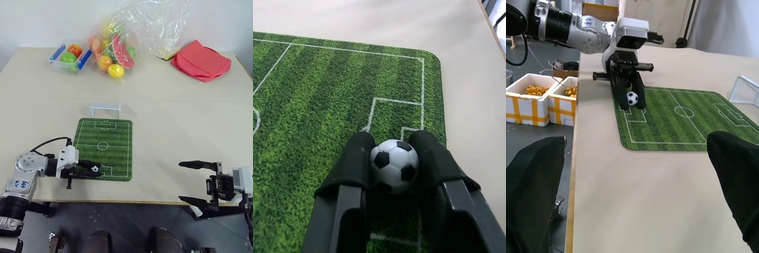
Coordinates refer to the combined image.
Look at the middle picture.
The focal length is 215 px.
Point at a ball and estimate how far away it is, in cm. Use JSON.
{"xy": [393, 166], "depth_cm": 7.6}
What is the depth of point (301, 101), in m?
0.132
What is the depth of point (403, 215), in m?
0.084
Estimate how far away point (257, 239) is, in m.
0.082
